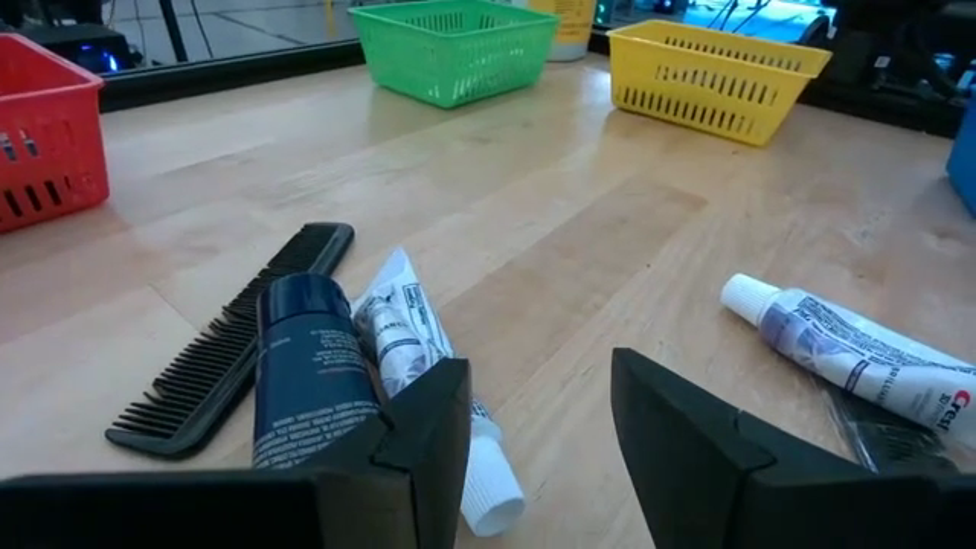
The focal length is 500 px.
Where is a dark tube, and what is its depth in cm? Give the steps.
Position in the image: (310, 371)
Edge pixels: (256, 370), (368, 370)
Apparent span = 368 - 256 = 112 px
Real span ≈ 3.0 cm
Depth = focal length * real span / apparent span = 500 * 3.0 / 112 = 13.4 cm
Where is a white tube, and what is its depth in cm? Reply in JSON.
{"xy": [407, 339], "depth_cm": 14.8}
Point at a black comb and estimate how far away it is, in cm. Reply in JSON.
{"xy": [229, 354], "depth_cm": 16.5}
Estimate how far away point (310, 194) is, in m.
0.265
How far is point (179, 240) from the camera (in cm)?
22.1
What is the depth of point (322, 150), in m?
0.311
